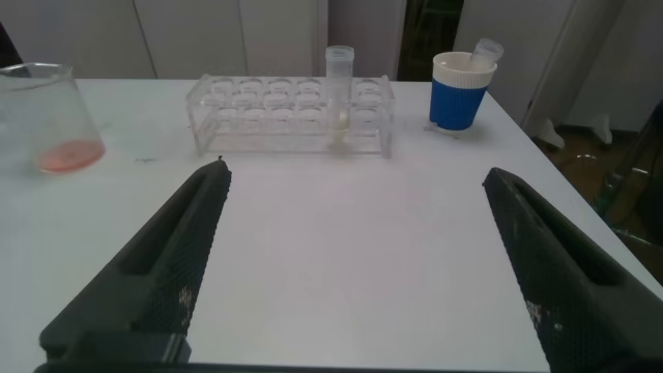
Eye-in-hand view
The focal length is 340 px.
The physical width of the cup located at x=461, y=79 comes out to 6.5cm.
